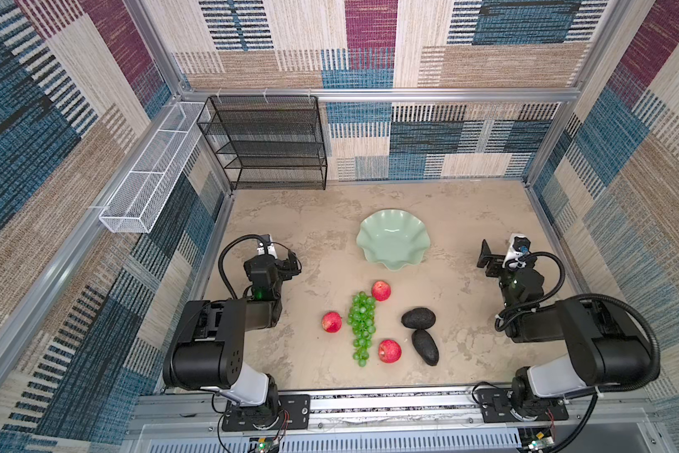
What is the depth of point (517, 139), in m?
1.141
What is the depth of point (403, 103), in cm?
102.1
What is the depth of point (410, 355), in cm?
82.8
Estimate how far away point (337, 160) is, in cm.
119.8
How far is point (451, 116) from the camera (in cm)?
106.4
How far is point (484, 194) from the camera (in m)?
1.200
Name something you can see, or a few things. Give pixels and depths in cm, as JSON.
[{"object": "green fake grape bunch", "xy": [362, 316], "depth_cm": 85.1}, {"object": "black wire shelf rack", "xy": [261, 142], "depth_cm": 112.9}]
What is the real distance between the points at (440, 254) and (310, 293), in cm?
43.3
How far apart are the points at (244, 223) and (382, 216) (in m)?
0.497
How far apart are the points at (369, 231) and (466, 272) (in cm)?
33.5
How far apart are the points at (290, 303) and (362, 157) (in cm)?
58.0
